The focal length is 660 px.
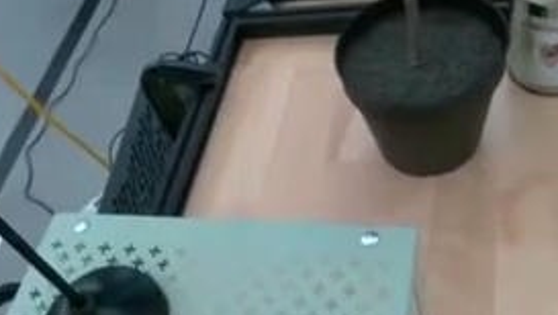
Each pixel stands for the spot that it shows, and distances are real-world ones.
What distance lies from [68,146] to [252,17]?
1.391 m

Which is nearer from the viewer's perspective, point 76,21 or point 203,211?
point 203,211

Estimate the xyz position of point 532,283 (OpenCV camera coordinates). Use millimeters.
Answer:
(172, 85, 434)

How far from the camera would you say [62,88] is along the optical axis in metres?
2.144

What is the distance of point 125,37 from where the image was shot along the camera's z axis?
2226 mm

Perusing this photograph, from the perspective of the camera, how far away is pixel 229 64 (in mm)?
648

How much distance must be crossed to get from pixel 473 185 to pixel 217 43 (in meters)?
0.287

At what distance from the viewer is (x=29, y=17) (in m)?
2.457

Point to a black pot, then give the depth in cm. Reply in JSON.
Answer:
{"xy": [420, 74], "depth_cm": 46.1}

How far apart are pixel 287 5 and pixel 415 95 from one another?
0.276 metres

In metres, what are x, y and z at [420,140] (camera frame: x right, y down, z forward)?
(0.099, -0.011, 0.467)

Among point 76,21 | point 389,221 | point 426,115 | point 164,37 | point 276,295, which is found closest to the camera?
point 276,295

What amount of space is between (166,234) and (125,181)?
24.1cm

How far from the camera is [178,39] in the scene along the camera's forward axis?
84.39 inches

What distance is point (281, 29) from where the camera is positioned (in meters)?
0.661

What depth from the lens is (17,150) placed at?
1985 millimetres

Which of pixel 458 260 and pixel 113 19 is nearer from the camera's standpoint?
pixel 458 260

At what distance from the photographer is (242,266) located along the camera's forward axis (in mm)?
337
